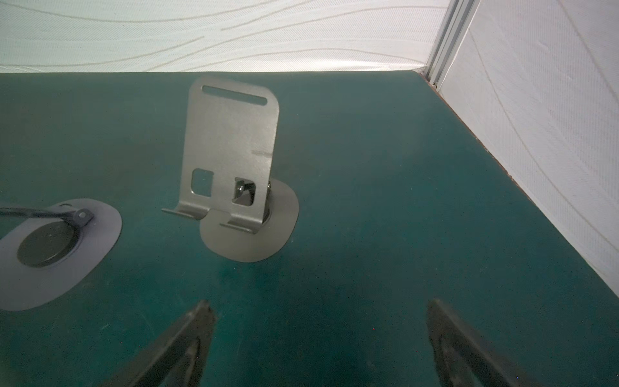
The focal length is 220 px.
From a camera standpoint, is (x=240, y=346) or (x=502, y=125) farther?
(x=502, y=125)

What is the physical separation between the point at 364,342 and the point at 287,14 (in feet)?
1.33

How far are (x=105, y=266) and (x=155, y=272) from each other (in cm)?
3.9

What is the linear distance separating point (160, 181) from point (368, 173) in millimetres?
217

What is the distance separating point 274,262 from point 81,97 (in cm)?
35.2

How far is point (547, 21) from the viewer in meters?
0.26

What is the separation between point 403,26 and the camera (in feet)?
1.24

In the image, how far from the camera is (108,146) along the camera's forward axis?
0.24m

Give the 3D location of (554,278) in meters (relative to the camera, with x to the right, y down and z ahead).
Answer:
(0.198, 0.072, 0.182)

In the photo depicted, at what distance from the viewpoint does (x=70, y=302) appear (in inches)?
5.91

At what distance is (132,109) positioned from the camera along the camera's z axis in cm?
28.5

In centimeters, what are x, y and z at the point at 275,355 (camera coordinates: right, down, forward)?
(-2.8, 10.1, 14.0)

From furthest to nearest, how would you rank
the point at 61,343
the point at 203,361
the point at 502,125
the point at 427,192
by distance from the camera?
the point at 502,125
the point at 427,192
the point at 61,343
the point at 203,361

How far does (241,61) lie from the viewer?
1.223 ft

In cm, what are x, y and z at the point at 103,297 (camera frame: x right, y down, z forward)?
(-15.2, 7.3, 15.3)

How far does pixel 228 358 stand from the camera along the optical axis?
13.7 cm

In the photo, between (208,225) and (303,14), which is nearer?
(208,225)

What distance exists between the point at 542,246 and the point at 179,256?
0.32 metres

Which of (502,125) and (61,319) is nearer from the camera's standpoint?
(61,319)

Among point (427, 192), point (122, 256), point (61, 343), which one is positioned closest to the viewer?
point (61, 343)

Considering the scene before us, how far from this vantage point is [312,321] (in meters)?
0.15

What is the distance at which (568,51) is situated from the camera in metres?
0.24
